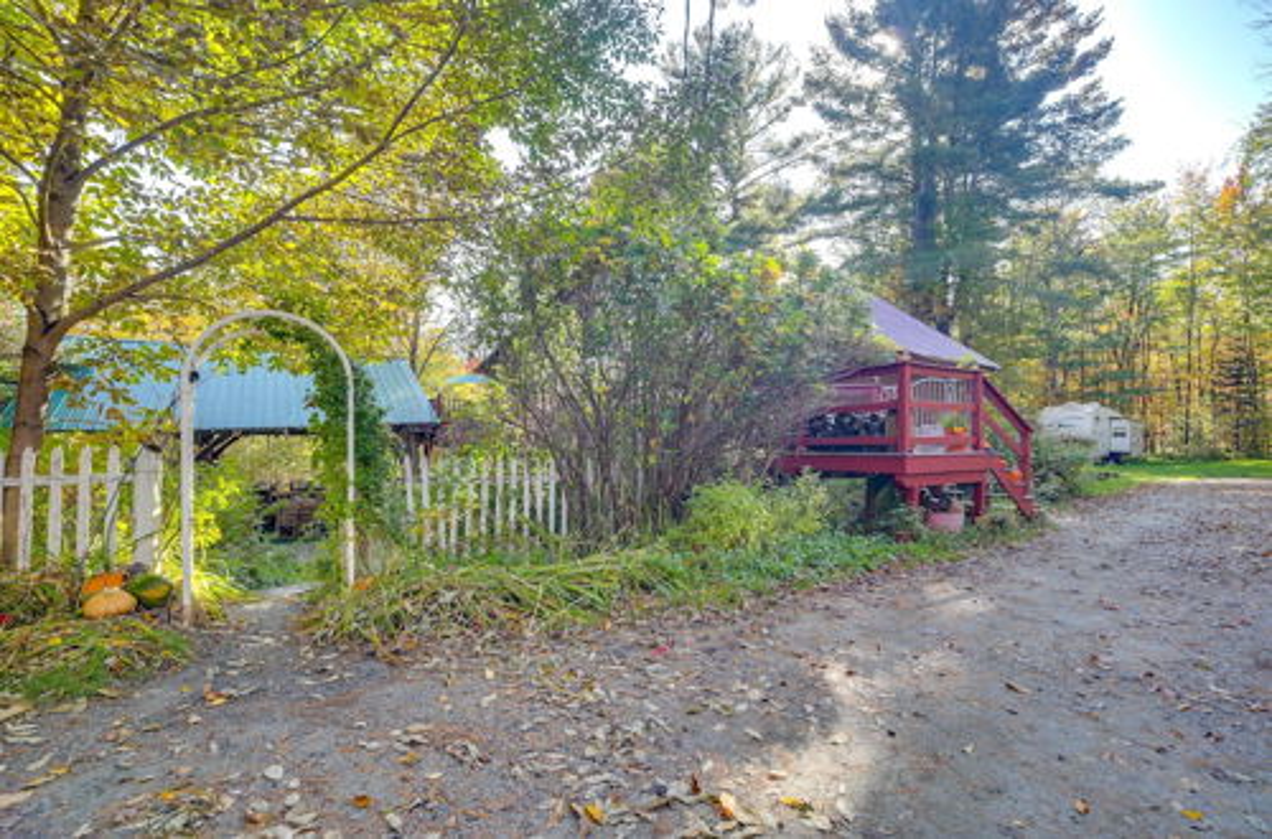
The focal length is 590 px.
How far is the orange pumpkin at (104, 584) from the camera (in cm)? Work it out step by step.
Opposite edges: (80, 591), (123, 575)
Real size ≈ 28.1 cm
Size in the image = sqrt((123 - 80)^2 + (591 - 575)^2) = 46 px
Distance = focal length * real size / size in the image = 590 * 28.1 / 46 = 360.4 cm
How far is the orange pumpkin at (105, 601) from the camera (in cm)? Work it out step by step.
Opposite edges: (80, 610), (136, 600)
Real size ≈ 33.7 cm
Size in the image = sqrt((136 - 80)^2 + (610 - 600)^2) = 57 px
Distance = focal length * real size / size in the image = 590 * 33.7 / 57 = 348.8 cm
